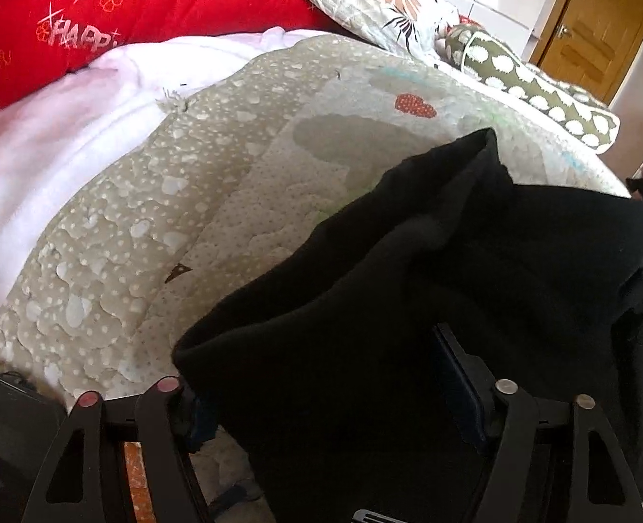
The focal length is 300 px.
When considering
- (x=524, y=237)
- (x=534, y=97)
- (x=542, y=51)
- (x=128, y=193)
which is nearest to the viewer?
(x=524, y=237)

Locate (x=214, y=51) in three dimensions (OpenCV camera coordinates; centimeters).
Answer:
(-13.7, -25.6, 28.5)

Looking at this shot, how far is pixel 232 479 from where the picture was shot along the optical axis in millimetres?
88

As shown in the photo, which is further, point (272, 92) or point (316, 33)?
point (316, 33)

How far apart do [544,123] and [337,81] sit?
1.344 ft

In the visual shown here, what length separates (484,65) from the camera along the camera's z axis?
0.387 m

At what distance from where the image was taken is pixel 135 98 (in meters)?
0.223

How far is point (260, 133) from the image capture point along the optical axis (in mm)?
211

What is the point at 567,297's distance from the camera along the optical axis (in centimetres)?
11.2

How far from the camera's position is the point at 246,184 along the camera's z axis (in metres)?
0.177

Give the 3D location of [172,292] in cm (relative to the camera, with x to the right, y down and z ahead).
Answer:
(-7.1, 1.5, 12.8)

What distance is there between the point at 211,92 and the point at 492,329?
0.927 ft

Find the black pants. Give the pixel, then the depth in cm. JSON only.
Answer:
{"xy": [461, 305], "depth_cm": 11.5}

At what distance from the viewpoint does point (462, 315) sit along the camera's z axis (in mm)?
112

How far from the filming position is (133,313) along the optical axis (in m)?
0.118

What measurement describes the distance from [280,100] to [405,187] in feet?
0.589

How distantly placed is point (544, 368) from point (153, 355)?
171 millimetres

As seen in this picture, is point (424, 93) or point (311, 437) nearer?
point (311, 437)

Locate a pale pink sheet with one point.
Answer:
[39, 155]
